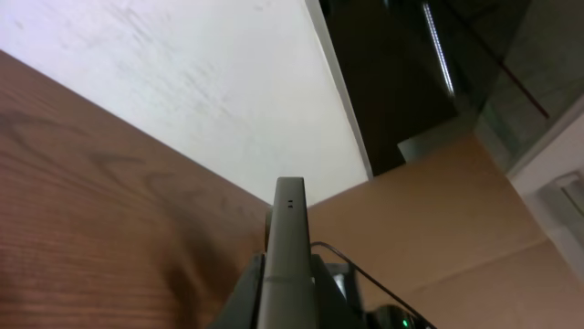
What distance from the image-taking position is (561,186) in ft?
8.61

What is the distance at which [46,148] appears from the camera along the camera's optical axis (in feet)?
1.15

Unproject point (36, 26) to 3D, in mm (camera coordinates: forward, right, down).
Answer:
(342, -300, -160)

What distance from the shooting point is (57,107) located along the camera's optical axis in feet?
1.28

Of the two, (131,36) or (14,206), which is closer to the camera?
(14,206)

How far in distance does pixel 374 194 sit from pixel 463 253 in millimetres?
342

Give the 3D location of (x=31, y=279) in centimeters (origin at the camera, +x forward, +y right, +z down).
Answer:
(28.1, -25.2, 10.9)

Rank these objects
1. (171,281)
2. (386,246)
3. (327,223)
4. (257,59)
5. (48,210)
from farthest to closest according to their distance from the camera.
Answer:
(327,223) > (386,246) > (257,59) > (171,281) > (48,210)

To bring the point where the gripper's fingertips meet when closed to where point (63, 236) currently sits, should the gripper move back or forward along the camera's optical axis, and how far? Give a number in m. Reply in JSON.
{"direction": "forward", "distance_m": 0.231}

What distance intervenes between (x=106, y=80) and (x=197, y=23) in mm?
163

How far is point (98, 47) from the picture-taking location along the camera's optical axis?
384 mm

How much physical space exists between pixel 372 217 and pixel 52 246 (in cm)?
95.2

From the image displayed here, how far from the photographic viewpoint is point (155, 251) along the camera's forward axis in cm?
44.6

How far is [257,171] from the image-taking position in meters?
0.82

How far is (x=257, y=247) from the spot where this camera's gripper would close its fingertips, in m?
0.74

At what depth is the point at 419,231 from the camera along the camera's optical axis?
1.01 meters

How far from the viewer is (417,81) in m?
1.09

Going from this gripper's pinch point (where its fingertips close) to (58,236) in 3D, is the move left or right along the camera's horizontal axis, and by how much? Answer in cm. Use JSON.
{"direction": "left", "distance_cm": 25.7}

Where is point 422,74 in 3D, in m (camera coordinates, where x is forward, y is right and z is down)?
(1.116, 0.487, -0.341)

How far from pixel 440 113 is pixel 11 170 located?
47.42 inches

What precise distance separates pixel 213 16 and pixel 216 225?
41.8 centimetres

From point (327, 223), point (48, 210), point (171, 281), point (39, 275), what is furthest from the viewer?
point (327, 223)

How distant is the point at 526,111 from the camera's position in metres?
2.60

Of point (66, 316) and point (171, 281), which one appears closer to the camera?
point (66, 316)

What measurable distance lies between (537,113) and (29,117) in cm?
327.6

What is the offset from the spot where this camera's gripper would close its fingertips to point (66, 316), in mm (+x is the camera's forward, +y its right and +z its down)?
(199, -228, 118)

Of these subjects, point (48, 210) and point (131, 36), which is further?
point (131, 36)
